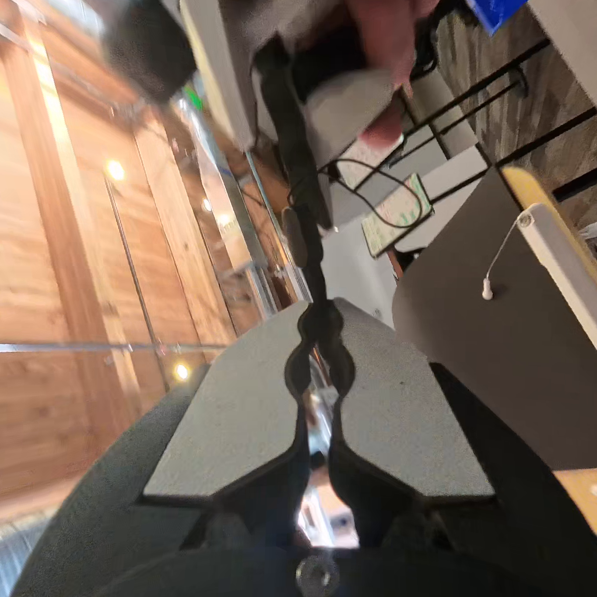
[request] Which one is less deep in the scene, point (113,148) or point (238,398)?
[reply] Point (238,398)
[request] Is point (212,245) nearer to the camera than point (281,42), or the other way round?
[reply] Point (281,42)
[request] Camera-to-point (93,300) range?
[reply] 8.4 feet
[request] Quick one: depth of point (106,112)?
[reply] 14.3 feet
